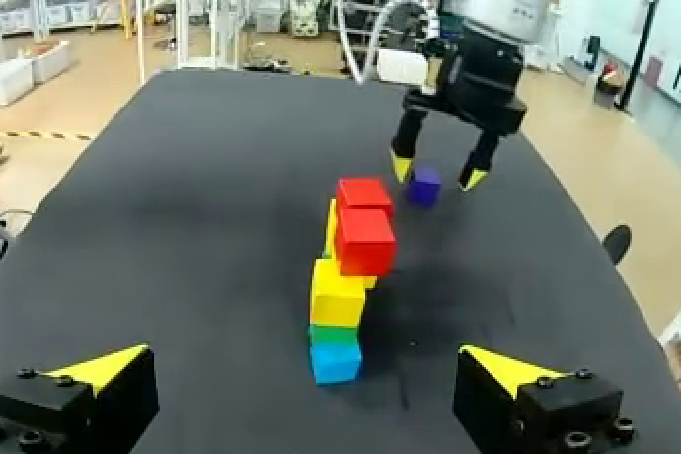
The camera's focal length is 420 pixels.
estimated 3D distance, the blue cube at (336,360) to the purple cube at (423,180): 0.255 meters.
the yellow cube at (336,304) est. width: 0.031 meters.
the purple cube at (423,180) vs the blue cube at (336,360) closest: The blue cube.
